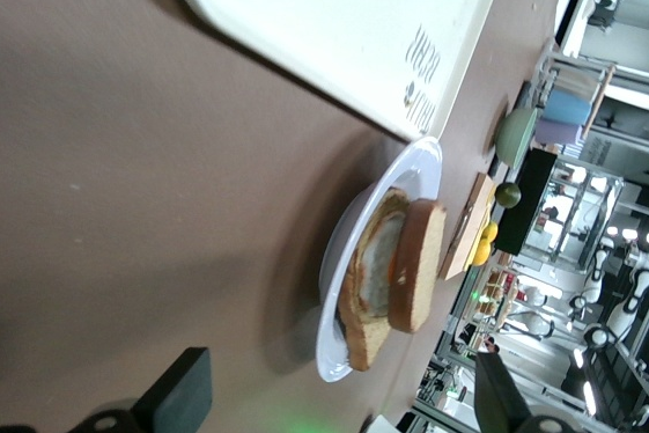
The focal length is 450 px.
would 30 cm of forward travel leave the gripper short of the top slice seen at column 417, row 266
Answer yes or no. -> no
Estimate the straight-line distance from the gripper tips to the plate seen at column 334, row 358. Tell me briefly. -> roughly 20.7 cm
What's the lateral misalignment of the top slice seen at column 417, row 266 relative to the jaws? Tell me briefly. -> Best guess: 4.2 cm right.
In the gripper's frame of reference, is the top slice seen at column 417, row 266 up or down from the jaws' axis, and how much? Answer in a sentence. -> That's 0.4 cm up, gripper frame.
